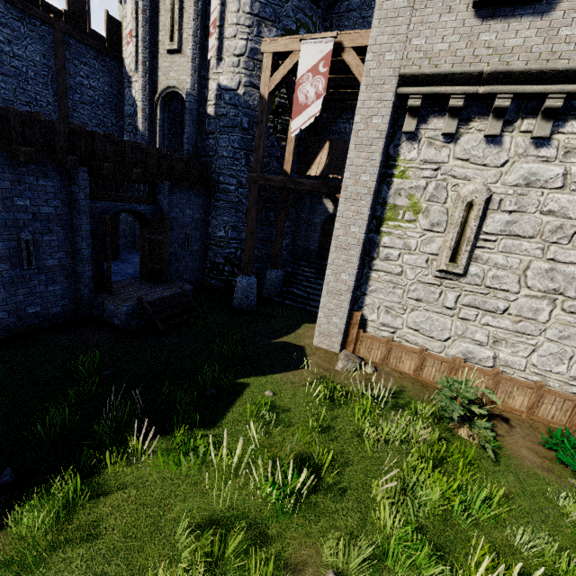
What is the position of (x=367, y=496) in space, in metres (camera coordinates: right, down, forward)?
(1.37, 3.58, 4.95)

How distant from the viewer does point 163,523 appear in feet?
13.4

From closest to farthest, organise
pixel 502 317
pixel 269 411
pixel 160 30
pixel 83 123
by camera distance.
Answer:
1. pixel 269 411
2. pixel 502 317
3. pixel 160 30
4. pixel 83 123

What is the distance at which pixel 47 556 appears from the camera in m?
3.56

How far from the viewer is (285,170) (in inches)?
520

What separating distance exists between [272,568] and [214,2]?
17176 mm

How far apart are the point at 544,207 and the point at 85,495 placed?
439 inches

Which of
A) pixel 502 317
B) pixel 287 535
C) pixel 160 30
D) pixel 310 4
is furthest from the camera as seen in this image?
pixel 160 30

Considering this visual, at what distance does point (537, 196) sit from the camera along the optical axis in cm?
726

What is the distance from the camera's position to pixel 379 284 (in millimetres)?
9297

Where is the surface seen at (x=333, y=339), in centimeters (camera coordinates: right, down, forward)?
(155, 176, 980)

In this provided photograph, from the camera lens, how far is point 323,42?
351 inches

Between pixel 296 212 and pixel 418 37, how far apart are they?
9.53 metres

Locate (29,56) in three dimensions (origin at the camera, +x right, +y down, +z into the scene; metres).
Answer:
(-10.84, -9.71, 12.06)

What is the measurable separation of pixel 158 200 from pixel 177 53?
7383 millimetres

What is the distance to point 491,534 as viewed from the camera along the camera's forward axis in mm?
4836

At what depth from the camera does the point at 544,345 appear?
7.79m

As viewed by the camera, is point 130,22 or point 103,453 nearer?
point 103,453

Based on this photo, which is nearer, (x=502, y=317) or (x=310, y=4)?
(x=502, y=317)

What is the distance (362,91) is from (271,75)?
3897 millimetres

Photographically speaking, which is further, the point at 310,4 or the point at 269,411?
the point at 310,4

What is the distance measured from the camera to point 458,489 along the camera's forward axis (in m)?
5.54

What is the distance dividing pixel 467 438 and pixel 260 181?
10148 mm
